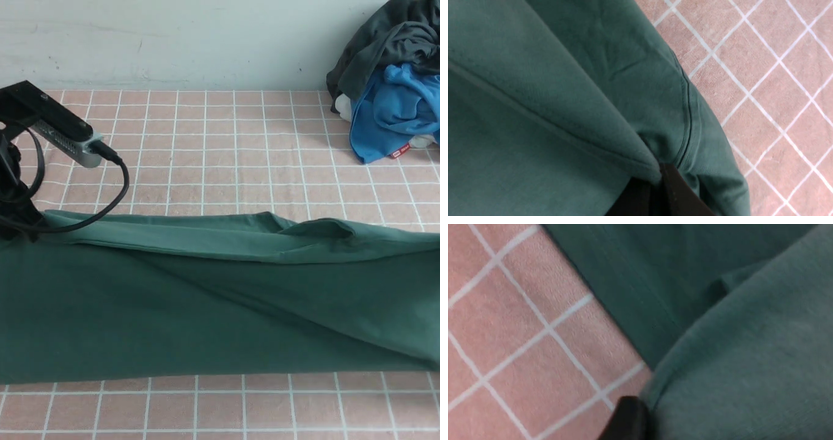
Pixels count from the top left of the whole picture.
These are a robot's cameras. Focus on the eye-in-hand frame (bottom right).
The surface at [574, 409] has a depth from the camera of 24.8 cm.
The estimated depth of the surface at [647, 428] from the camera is 10.2 cm.
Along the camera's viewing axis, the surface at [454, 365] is 25.7 cm out.
